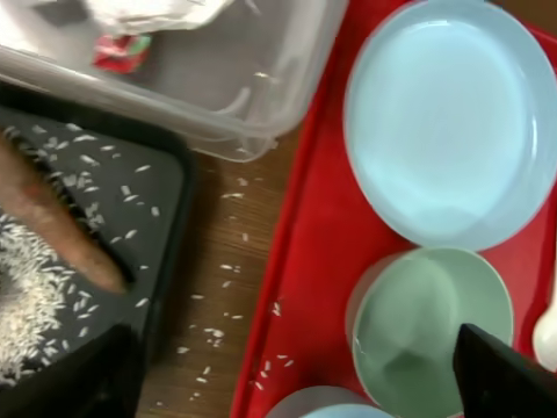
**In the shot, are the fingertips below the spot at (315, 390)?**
No.

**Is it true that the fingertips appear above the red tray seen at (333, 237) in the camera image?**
No.

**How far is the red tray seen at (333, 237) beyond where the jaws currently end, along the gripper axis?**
0.167 metres.

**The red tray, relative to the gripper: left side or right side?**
Right.

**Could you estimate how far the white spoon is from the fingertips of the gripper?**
0.312 metres.

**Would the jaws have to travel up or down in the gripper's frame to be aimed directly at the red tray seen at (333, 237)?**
Down.

